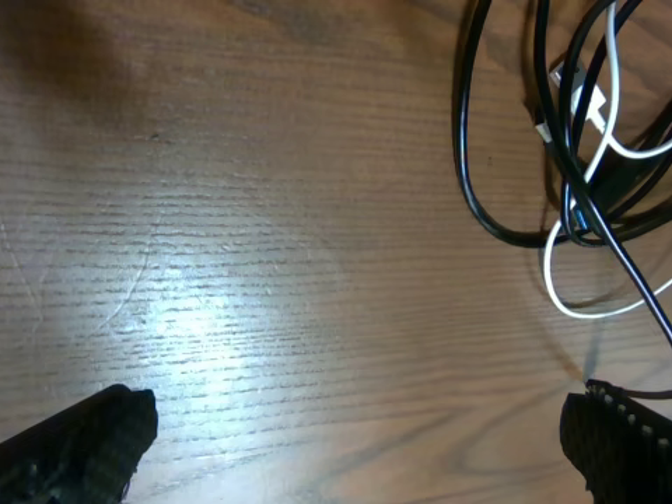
depth to the spot at 46,212 = 145 millimetres.
depth reading for the spot at 566,300 = 252 millimetres.
the spot at 293,146 z-depth = 163 millimetres.
range to the spot at 353,164 = 174 millimetres.
foreground pick, the spot at 546,202 vs the spot at 437,126 = The spot at 437,126.
camera range to the spot at 451,308 = 223 millimetres.
